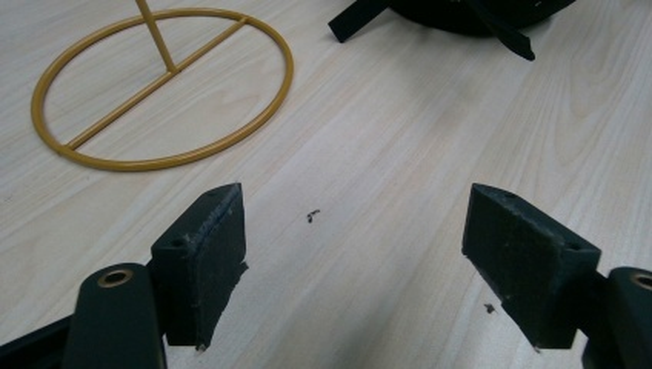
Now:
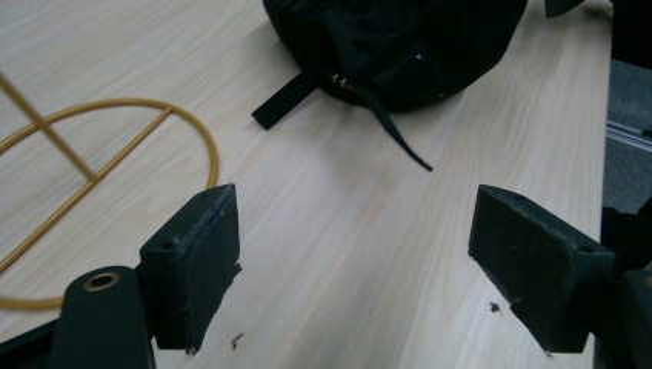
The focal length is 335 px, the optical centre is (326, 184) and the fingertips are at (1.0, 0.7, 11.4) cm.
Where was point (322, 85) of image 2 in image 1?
[394, 6]
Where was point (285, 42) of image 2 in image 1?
out of view
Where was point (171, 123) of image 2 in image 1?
[245, 32]
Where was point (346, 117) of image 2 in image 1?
[423, 37]
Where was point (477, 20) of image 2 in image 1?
out of view
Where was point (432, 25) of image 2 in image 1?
out of view
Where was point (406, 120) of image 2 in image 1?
[487, 44]
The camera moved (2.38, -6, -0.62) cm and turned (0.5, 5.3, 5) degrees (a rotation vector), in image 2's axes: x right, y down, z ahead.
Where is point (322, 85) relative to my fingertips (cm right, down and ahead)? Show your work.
Same point in image 1: (394, 6)
Lens distortion: small
Without the rotation = (394, 6) rotated by (-0.5, -5.3, -5) degrees = (347, 8)
Parallax in y = 8 - 85 = -77 px
Pixels from centre = 8 - 184 = -176 px
Depth = (focal length * move down - pixels from centre * move ahead) / parallax = (335 * (-6) - (-176) * (-0.62)) / (-77) = (-2010 - 109.12) / (-77) = -2119.12 / (-77) = 27.5 cm
Right of the camera = (x - centre x) * depth / focal length = (322 - 326) * 27.5 / 335 = -0.3 cm
Down from the camera = (y - centre y) * depth / focal length = (85 - 184) * 27.5 / 335 = -8.1 cm
Offset = (right, down, depth) - fingertips = (-0.3, -8.1, 27.5) - (1.0, 0.7, 11.4) = (-1.3, -8.8, 16.1) cm
Between the fingers? no
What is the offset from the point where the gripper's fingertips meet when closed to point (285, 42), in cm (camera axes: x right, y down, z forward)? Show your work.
Same point in image 1: out of view, so can't triangulate
Depth by eye ~ 27.0 cm
Right of the camera ~ -3.3 cm
Down from the camera ~ -11.6 cm
Offset = (right, down, depth) - fingertips = (-3.3, -11.6, 27.0) - (1.0, 0.7, 11.4) = (-4.3, -12.3, 15.6) cm
Between the fingers? no
